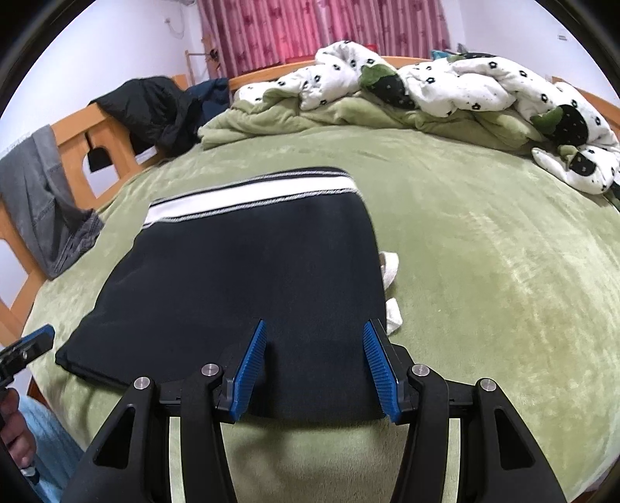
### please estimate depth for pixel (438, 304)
~18.2 centimeters

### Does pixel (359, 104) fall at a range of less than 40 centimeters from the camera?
no

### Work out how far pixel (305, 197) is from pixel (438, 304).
~15.6 centimeters

